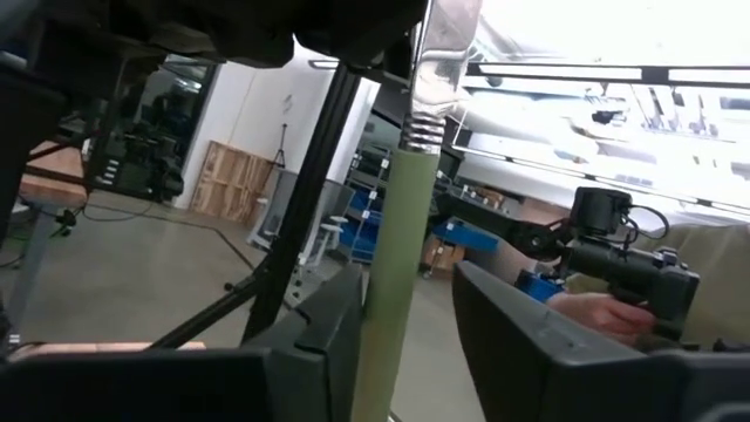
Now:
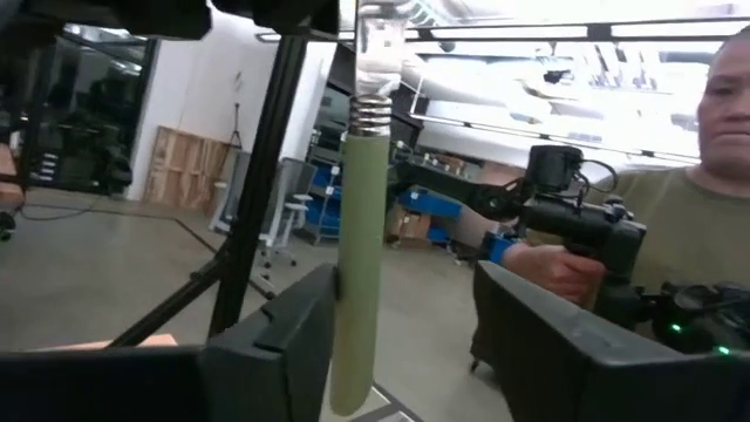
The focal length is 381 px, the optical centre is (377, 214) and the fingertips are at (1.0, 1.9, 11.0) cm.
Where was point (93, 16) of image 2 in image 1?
[194, 48]
